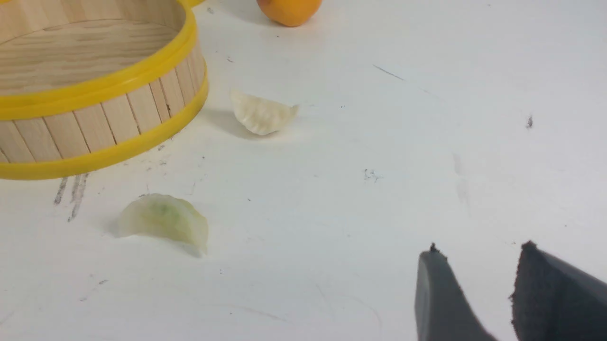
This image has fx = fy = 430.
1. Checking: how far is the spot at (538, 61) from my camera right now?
17.2 inches
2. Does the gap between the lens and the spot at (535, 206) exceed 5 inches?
Yep
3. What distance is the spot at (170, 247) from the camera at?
10.6 inches
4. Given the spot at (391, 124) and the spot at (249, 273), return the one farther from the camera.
The spot at (391, 124)
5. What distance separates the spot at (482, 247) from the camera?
10.5 inches
